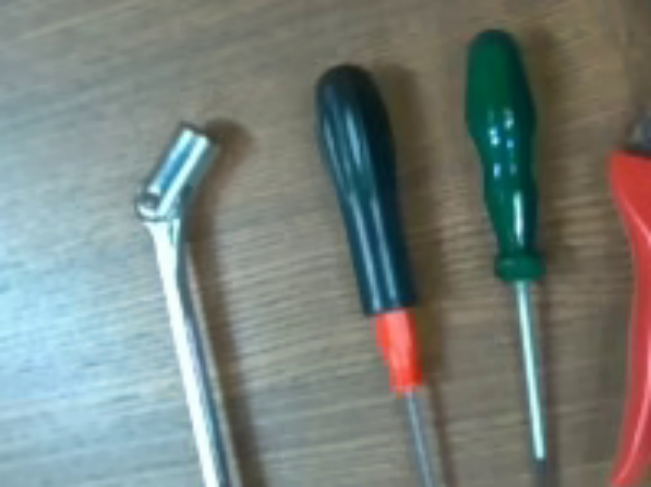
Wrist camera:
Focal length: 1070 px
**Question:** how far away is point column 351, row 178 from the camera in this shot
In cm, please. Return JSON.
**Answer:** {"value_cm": 32.0}

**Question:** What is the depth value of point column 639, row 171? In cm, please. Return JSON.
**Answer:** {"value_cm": 29.6}

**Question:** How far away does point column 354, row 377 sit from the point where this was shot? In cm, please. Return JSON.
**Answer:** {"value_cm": 33.8}

